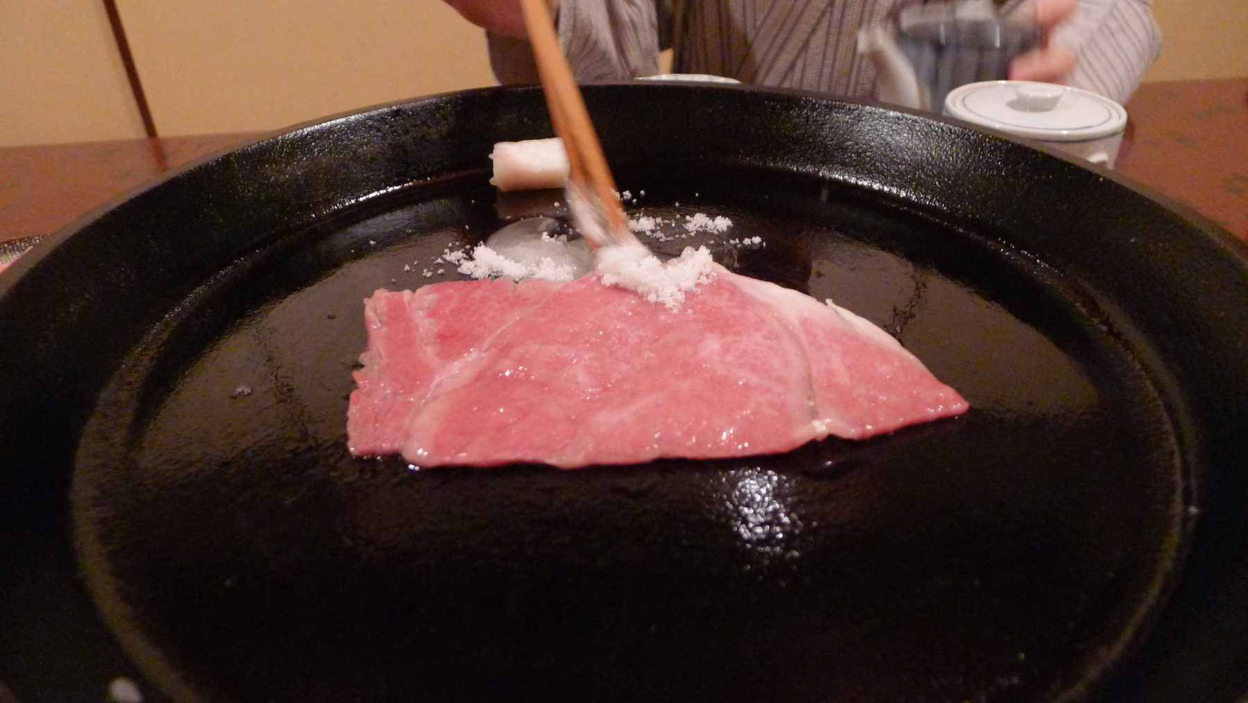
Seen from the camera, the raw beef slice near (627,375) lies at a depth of 307 millimeters.
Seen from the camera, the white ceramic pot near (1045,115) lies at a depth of 408 millimeters.
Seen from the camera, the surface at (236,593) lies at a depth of 255 millimeters.
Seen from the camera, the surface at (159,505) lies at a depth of 277 millimeters.
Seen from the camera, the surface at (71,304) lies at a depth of 323 millimeters.
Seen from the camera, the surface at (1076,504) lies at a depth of 274 millimeters.
